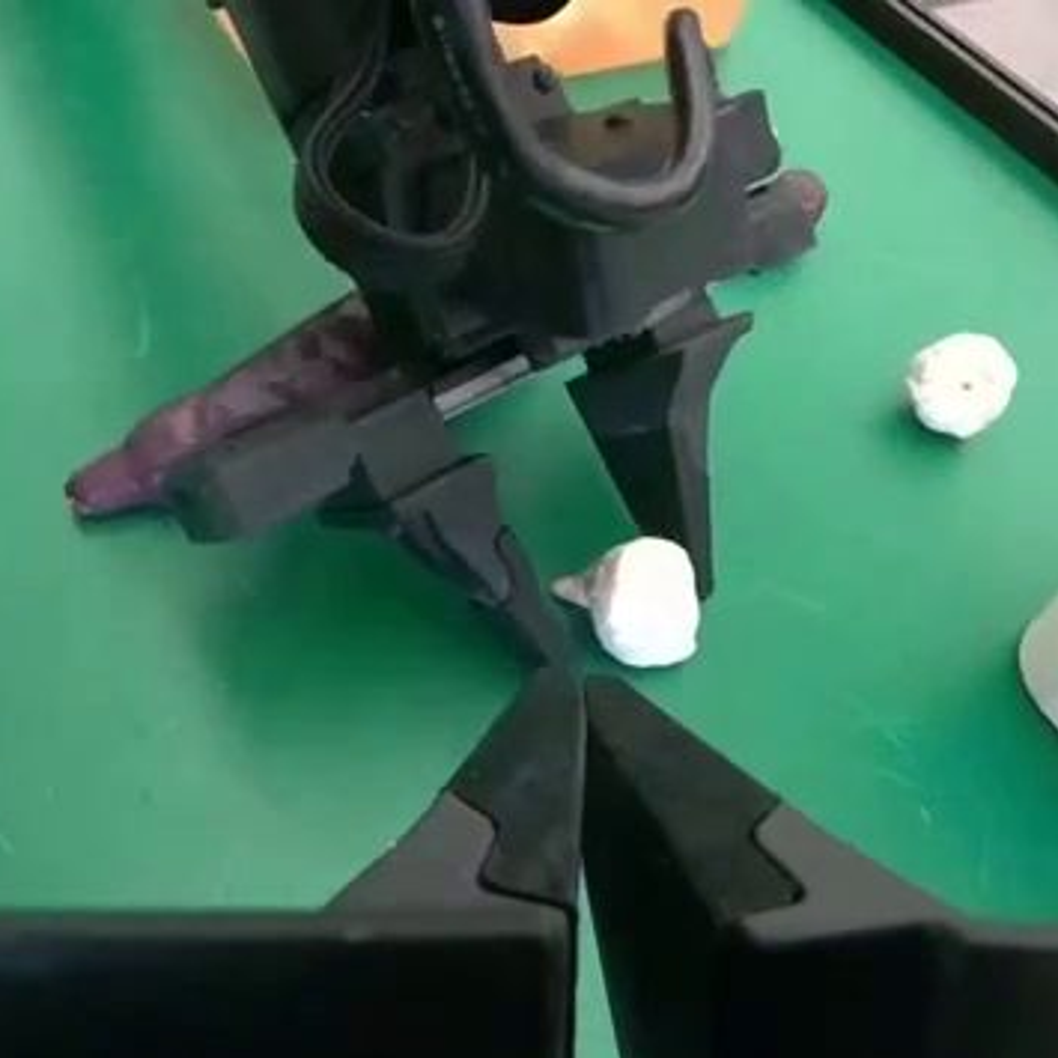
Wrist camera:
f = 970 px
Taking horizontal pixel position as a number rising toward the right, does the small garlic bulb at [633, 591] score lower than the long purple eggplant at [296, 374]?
no
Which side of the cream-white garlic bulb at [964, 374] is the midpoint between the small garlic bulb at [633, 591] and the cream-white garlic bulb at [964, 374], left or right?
left
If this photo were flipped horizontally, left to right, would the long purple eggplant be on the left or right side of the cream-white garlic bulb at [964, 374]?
right
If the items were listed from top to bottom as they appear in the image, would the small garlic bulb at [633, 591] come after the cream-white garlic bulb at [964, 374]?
yes
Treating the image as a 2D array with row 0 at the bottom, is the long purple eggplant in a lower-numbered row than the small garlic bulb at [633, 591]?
no
